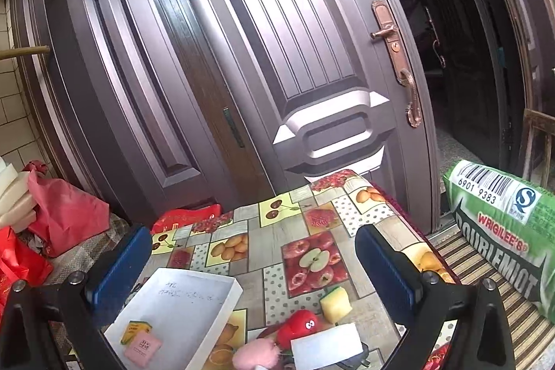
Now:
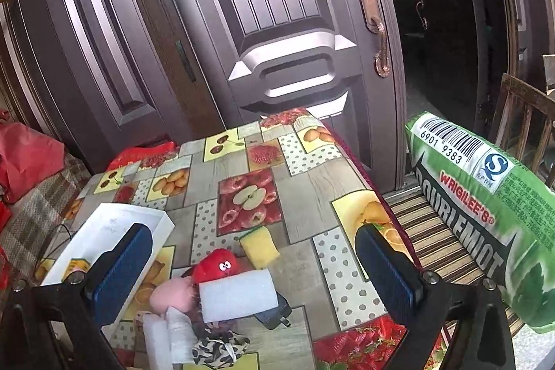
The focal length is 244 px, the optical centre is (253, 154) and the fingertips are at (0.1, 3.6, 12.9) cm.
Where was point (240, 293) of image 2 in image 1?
[331, 345]
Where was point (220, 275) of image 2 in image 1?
[307, 332]
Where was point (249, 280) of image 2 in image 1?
[337, 333]
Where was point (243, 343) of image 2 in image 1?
out of view
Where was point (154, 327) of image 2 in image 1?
out of view
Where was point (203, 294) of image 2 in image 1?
[296, 350]
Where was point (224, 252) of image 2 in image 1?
[307, 312]
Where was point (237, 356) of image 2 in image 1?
out of view
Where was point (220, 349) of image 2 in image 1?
out of view
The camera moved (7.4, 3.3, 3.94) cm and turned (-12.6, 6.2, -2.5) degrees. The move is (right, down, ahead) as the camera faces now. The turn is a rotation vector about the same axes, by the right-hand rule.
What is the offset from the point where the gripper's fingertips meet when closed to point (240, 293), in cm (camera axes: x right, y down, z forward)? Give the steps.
Match in image 1: (331, 345)
Lens distortion: too large to triangulate
Depth ≈ 23.8 cm
Right of the camera ≈ -1.5 cm
Down from the camera ≈ 15.5 cm
Offset = (right, down, depth) − fingertips = (-1.5, 15.5, 23.8) − (0.1, 3.6, 12.9) = (-1.6, 11.9, 10.9) cm
Between the fingers? no
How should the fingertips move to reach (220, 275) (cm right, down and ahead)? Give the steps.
Match in image 1: (307, 332)
Lens distortion: too large to triangulate
Depth ≈ 27.8 cm
Right of the camera ≈ -4.2 cm
Down from the camera ≈ 15.2 cm
Offset = (right, down, depth) − fingertips = (-4.2, 15.2, 27.8) − (0.1, 3.6, 12.9) = (-4.3, 11.6, 14.9) cm
Between the fingers? no
